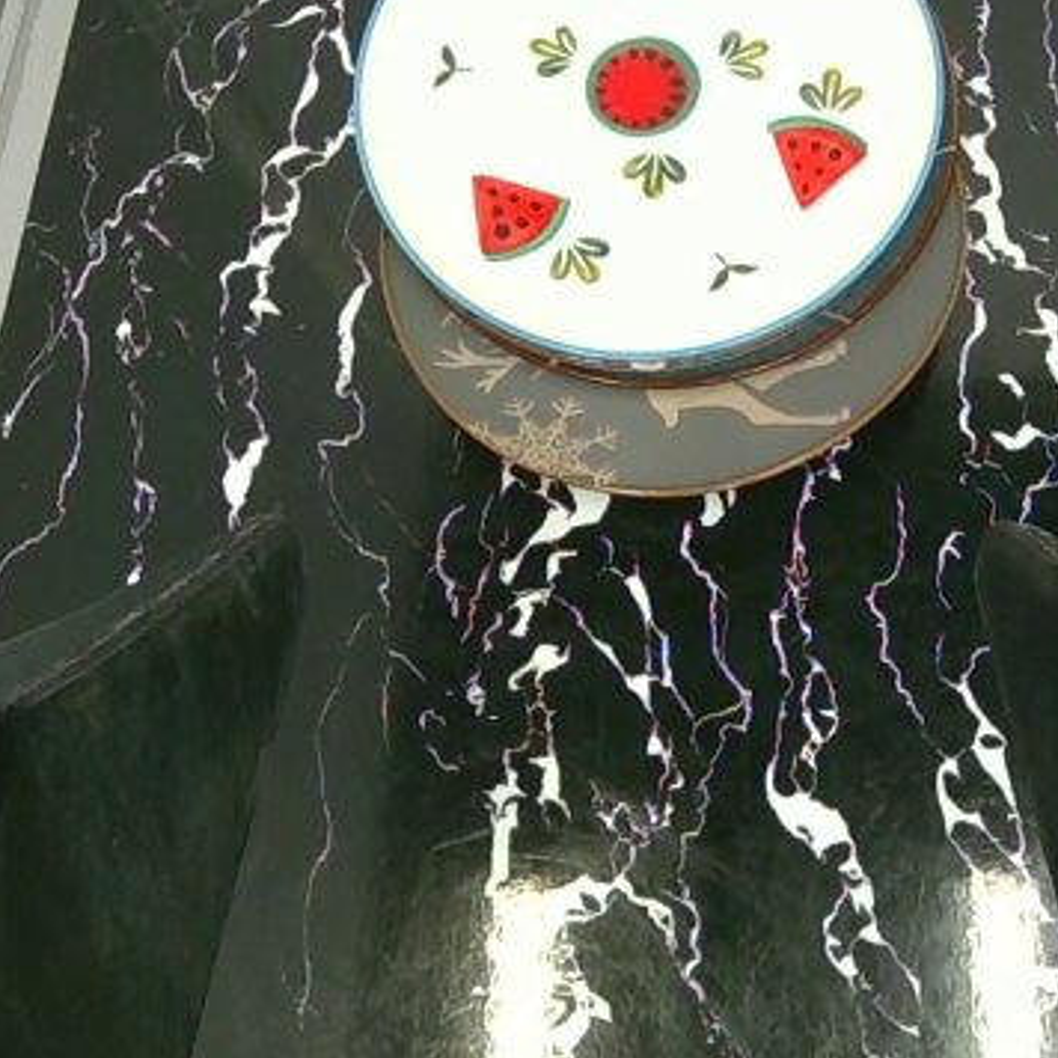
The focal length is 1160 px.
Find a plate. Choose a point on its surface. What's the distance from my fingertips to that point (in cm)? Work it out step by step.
Where the fingertips would meet: at (649, 556), depth ≈ 14.9 cm
Plate: at (649, 75), depth ≈ 41.8 cm
Ahead = object depth - fingertip depth = 41.8 - 14.9 = 26.9 cm
Right of the fingertips ≈ -0.3 cm
Down from the fingertips ≈ -13.8 cm
Distance = √(ahead² + right² + down²) = √(26.9² + (-0.3)² + (-13.8)²) = 30.2 cm
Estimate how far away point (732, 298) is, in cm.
39.0
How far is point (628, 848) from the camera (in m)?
0.373
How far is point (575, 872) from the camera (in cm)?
37.1
